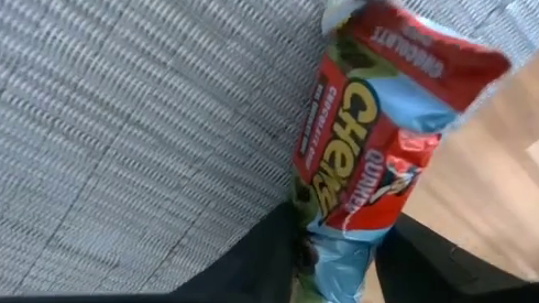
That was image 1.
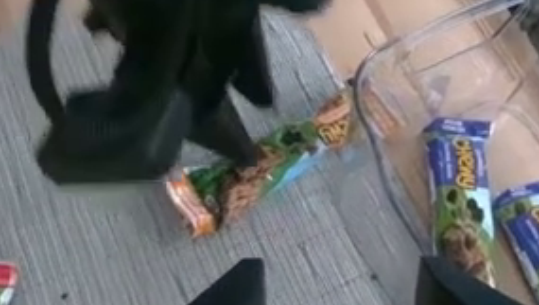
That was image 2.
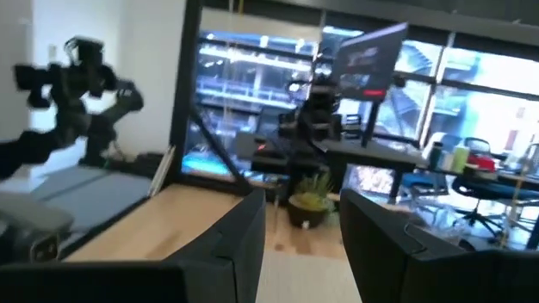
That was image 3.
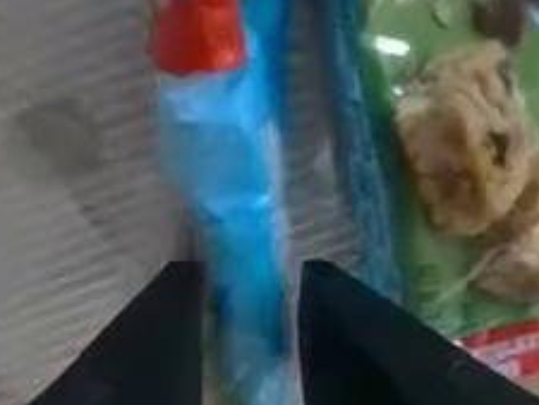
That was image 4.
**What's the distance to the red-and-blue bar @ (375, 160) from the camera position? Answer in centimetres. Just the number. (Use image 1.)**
7.2

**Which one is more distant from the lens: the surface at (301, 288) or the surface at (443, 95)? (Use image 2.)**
surface at (443, 95)

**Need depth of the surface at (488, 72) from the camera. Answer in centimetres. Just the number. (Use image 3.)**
310.2

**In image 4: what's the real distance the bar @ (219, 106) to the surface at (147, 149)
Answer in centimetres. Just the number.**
6.4

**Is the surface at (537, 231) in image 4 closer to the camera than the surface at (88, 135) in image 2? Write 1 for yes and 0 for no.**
1

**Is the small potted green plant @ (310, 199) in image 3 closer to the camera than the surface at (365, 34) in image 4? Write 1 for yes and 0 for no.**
0

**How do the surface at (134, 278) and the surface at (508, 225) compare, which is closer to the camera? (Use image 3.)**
surface at (134, 278)

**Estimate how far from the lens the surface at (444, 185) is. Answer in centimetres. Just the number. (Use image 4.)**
11.2

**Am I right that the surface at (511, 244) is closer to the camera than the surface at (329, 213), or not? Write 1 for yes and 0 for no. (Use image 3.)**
0

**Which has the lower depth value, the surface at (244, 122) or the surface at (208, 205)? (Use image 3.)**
surface at (208, 205)

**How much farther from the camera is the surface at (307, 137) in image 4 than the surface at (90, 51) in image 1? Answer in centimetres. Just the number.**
5.3

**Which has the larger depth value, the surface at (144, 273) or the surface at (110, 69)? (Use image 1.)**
surface at (144, 273)

